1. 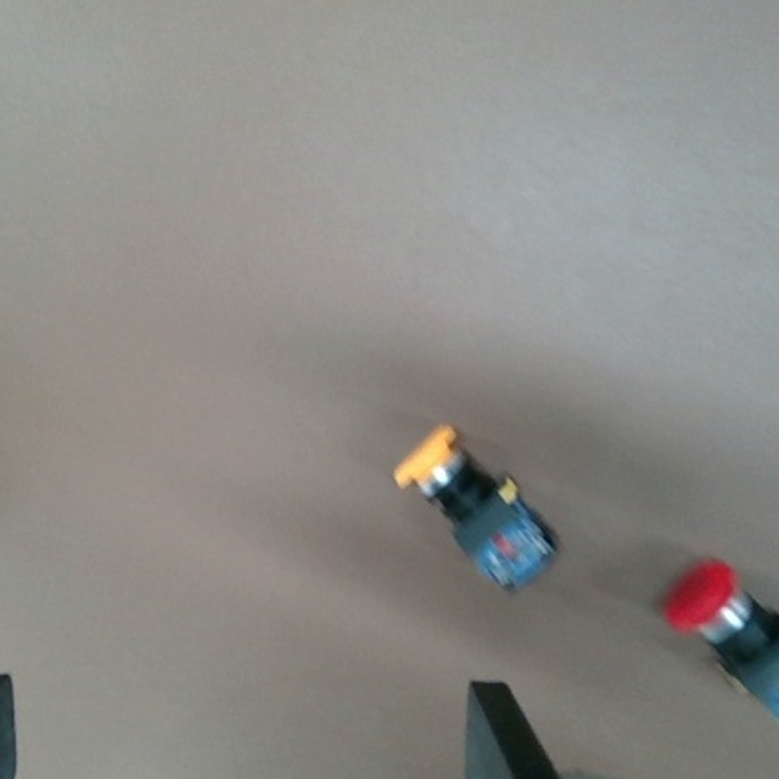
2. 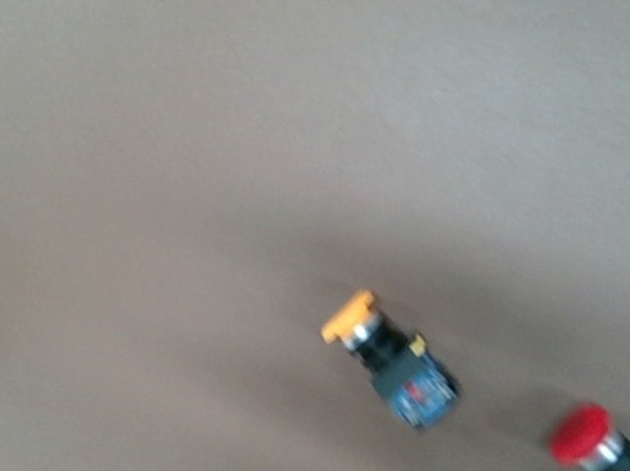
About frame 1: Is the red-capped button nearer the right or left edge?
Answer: right
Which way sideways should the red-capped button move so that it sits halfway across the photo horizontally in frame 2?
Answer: left
